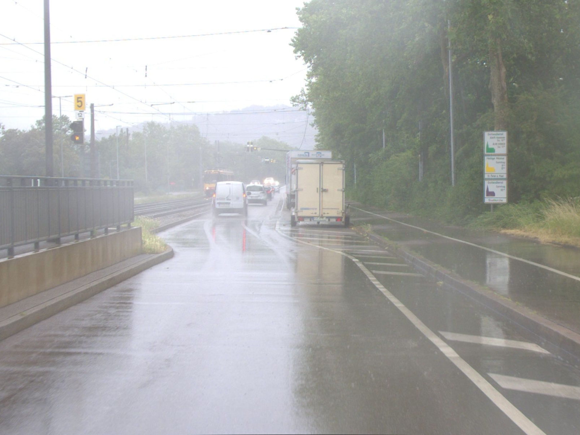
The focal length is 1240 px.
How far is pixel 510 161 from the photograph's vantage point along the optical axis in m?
39.0

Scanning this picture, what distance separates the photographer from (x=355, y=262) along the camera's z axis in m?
48.0

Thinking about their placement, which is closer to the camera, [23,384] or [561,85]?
[23,384]

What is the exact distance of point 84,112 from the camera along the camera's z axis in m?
29.2

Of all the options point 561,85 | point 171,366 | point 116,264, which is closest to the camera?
point 171,366

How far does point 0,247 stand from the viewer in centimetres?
1407

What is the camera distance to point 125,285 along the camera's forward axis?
18887 mm

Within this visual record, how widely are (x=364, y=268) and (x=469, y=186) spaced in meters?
7.03

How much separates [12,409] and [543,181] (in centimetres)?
3224

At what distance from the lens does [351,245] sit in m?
48.1

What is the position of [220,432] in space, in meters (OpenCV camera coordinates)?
(-0.43, 1.33, 7.72)

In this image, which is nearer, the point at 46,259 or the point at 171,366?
the point at 171,366

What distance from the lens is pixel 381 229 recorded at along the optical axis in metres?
41.1

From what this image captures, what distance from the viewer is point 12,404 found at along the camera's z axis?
862 centimetres

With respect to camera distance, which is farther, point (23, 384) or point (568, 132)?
point (568, 132)

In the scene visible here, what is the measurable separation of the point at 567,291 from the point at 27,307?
89.9ft

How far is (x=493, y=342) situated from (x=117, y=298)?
79.7 ft

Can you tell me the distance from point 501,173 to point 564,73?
9159 millimetres

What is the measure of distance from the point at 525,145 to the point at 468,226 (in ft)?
10.1

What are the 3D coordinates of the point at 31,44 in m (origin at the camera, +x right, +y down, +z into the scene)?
(-6.16, -4.10, 29.58)

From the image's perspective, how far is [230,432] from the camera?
25.3 feet

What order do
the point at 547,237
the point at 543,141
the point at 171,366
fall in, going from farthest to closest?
the point at 543,141, the point at 547,237, the point at 171,366

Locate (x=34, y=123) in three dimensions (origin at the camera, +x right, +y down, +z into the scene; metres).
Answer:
(-5.99, -2.20, 29.10)
